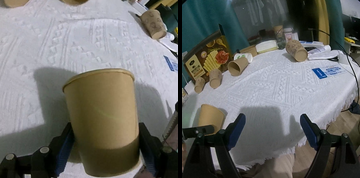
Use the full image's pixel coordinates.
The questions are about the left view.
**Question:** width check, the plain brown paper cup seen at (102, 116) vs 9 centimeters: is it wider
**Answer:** no

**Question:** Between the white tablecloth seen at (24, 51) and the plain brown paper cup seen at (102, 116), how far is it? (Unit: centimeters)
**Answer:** Best guess: 12.5 centimeters.

